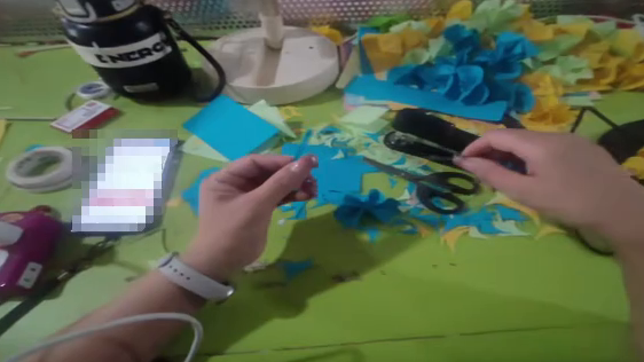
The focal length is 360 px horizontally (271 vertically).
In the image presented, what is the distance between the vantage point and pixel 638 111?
1.435 ft

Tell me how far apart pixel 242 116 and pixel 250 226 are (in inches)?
9.76

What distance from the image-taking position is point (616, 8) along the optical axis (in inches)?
21.45

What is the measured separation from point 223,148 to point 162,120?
0.363 ft

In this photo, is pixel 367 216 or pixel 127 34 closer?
pixel 367 216

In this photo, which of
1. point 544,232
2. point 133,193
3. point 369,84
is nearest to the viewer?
point 544,232

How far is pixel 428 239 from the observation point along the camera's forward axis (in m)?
0.33

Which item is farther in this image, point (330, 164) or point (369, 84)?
point (369, 84)

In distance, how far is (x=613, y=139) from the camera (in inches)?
16.03

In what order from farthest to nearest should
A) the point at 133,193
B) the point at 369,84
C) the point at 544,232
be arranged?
1. the point at 369,84
2. the point at 133,193
3. the point at 544,232

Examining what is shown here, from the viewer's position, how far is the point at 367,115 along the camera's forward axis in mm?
457

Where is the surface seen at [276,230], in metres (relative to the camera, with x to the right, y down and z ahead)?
(-0.045, 0.065, 0.353)

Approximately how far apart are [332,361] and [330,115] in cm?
35.7

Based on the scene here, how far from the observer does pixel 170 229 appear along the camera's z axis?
0.36 metres

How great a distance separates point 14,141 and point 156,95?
19.1 centimetres

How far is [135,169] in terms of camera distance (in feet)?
1.35

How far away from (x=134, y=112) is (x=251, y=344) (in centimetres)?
41.2

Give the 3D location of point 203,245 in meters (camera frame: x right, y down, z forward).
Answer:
(-0.083, 0.060, 0.251)

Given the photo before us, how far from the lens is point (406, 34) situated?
51.9 centimetres

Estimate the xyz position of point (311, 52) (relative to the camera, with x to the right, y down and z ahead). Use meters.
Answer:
(-0.013, -0.232, 0.506)

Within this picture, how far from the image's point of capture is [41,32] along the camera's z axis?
61.3 centimetres

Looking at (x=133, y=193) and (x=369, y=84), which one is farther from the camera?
(x=369, y=84)

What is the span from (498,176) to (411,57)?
1.073ft
